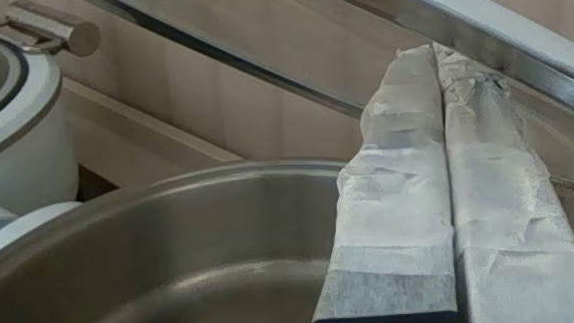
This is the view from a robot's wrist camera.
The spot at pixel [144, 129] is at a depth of 68.2 cm.
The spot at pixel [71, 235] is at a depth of 38.0 cm.
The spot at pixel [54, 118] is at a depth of 53.5 cm.
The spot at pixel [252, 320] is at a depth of 40.9 cm.
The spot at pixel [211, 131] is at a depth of 62.6 cm.
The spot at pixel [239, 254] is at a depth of 42.7 cm.
